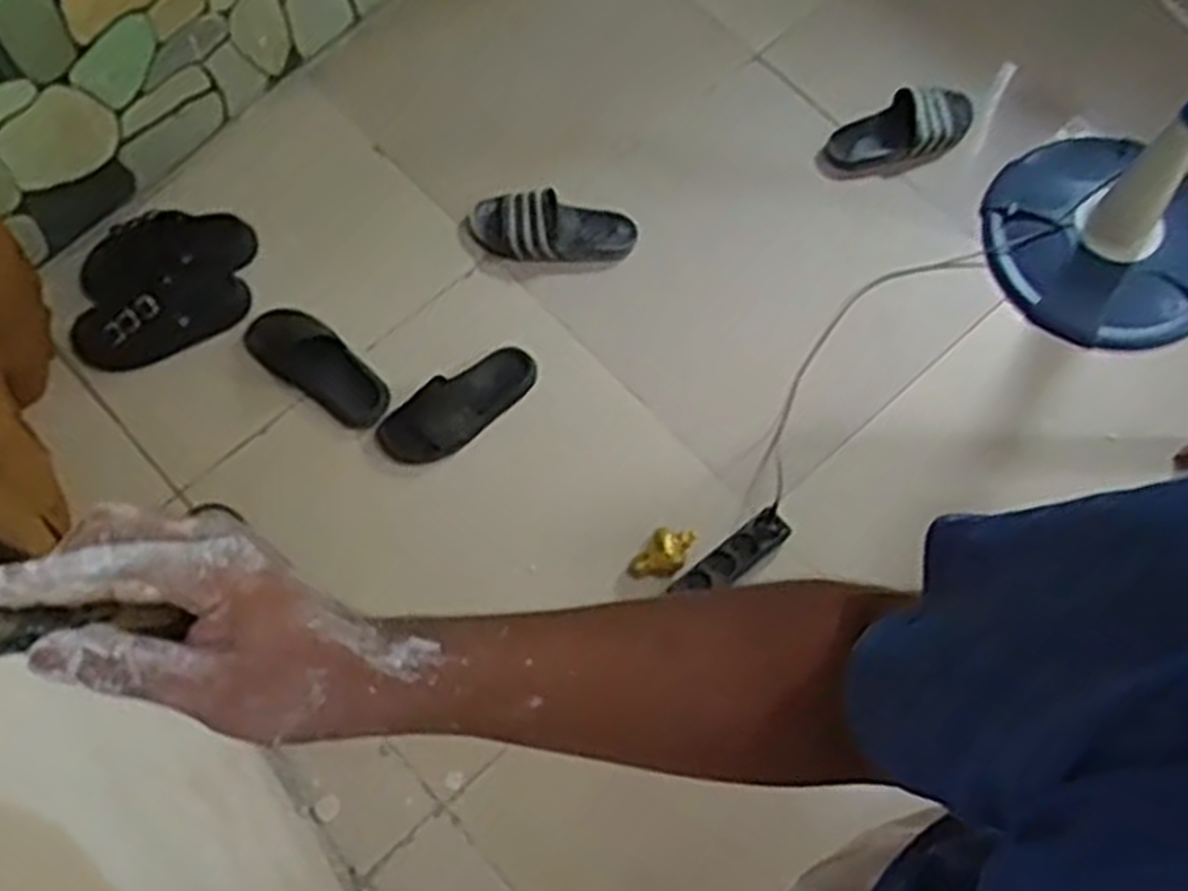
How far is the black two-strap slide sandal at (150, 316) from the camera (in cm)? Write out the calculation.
Opposite edges: (75, 355), (249, 287)
Real size ≈ 28.2 cm
Apparent size = √((249 − 75)² + (355 − 287)²) = 187 px
Focal length ≈ 1120 px
Distance = focal length × real size / apparent size = 1120 × 28.2 / 187 = 168.9 cm
